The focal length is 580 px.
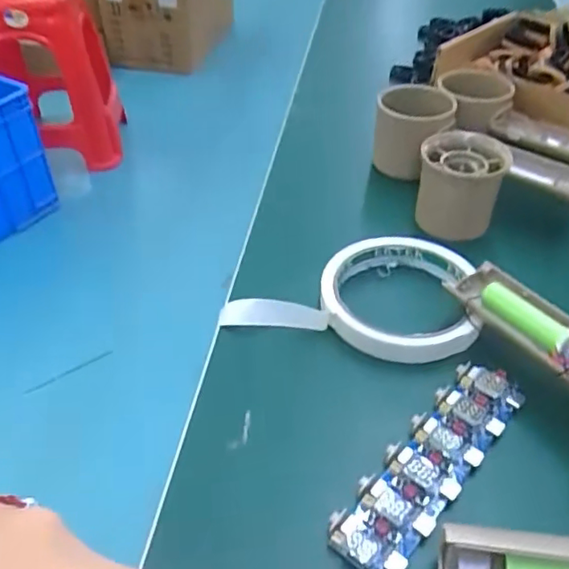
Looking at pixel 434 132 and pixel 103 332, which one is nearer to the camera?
pixel 434 132

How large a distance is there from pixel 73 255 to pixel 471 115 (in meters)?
1.444

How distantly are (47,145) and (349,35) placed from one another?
2.801 feet

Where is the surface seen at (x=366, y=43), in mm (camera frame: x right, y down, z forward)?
(174, -507, 1243)

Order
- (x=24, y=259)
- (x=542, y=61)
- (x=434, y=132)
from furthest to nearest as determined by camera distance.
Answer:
(x=24, y=259), (x=542, y=61), (x=434, y=132)

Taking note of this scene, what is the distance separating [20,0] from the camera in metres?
1.341

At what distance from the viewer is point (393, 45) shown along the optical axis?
1.269 meters

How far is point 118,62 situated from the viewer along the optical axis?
2016 mm

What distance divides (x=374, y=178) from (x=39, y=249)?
1307mm

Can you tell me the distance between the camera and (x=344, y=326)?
1.060 ft

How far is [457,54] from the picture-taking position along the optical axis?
20.28 inches

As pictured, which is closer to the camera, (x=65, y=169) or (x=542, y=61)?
(x=542, y=61)

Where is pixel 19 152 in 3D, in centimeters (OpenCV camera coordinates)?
(-61.1, -30.5, 135.4)

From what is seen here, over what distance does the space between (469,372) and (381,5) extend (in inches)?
38.90

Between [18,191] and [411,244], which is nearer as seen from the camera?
[411,244]

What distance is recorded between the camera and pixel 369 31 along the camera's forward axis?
47.21 inches

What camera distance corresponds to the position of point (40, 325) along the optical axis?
1.649m

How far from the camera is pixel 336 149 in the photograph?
5.152 ft

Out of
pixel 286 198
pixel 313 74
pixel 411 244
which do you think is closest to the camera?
pixel 411 244

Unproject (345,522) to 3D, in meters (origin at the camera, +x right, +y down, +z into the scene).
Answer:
(0.025, 0.100, 0.240)

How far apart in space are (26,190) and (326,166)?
779 millimetres

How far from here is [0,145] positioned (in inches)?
51.60

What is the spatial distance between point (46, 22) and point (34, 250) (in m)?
0.565
